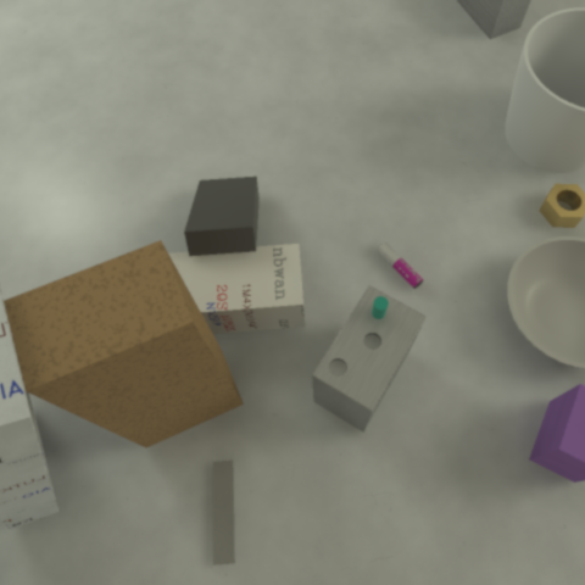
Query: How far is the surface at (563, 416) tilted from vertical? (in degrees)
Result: 1 deg.
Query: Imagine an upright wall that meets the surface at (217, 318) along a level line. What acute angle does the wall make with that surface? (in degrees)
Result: 0 deg.
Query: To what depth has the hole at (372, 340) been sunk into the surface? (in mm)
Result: 4 millimeters.
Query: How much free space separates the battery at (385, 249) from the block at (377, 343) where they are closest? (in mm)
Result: 46 millimeters.
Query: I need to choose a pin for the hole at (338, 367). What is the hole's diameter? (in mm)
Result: 11 millimeters.
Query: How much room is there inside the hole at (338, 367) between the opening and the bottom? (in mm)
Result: 4 millimeters.
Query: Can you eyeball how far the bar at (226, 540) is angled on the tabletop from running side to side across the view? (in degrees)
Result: 87 deg.
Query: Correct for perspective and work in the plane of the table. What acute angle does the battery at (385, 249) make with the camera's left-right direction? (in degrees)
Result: 52 deg.
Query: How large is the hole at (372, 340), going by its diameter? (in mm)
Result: 11 millimeters.
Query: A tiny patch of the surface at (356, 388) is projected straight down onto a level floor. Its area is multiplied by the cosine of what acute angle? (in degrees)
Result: 0 deg.
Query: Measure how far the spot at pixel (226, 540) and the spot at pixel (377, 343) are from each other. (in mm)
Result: 163 millimeters.
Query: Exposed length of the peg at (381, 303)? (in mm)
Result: 16 millimeters.
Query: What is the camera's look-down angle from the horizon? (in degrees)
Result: 66 deg.
